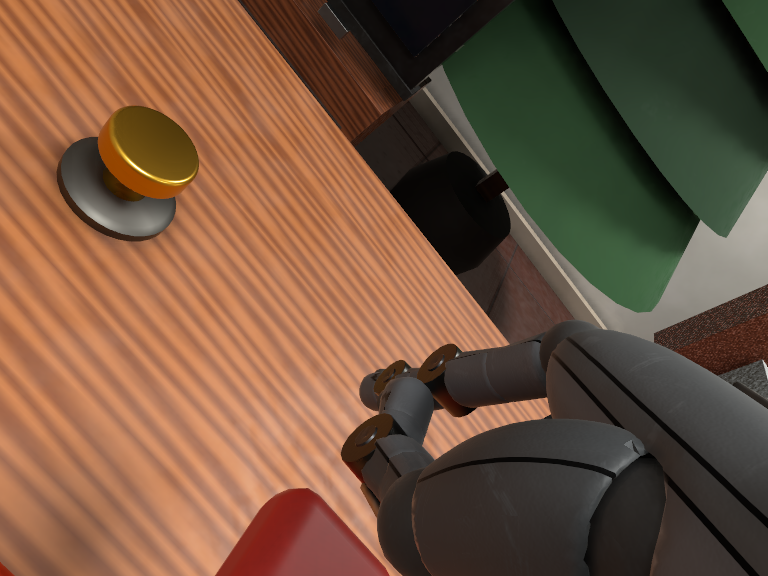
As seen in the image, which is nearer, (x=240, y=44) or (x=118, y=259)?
(x=118, y=259)

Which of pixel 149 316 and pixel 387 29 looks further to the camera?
pixel 387 29

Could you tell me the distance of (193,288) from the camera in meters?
0.476

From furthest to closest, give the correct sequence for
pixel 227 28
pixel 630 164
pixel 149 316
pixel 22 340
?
pixel 630 164 > pixel 227 28 > pixel 149 316 > pixel 22 340

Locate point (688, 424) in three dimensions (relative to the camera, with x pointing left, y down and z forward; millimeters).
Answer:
(-38, 17, 76)

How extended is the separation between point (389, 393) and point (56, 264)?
0.341m

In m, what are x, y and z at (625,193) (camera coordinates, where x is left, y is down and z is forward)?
(-0.610, -0.239, 1.543)

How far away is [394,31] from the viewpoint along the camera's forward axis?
55.83 inches

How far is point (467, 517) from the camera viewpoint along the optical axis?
85mm

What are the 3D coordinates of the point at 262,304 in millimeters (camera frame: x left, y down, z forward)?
(104, 14, 521)

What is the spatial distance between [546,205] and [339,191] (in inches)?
36.88

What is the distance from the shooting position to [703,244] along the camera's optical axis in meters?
2.764

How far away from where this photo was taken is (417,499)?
9.6 centimetres

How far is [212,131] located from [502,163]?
3.362ft

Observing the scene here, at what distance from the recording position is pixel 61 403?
0.366 m

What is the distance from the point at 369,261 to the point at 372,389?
0.495 meters

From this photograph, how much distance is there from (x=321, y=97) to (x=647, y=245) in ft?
3.089

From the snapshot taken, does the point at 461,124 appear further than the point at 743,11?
Yes

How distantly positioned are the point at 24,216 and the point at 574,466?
0.424 m

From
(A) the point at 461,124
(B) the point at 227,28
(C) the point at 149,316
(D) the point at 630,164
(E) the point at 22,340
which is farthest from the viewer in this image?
(A) the point at 461,124

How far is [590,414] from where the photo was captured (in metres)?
0.091

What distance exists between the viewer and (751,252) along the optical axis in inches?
106.62

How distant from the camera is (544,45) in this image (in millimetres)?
1534
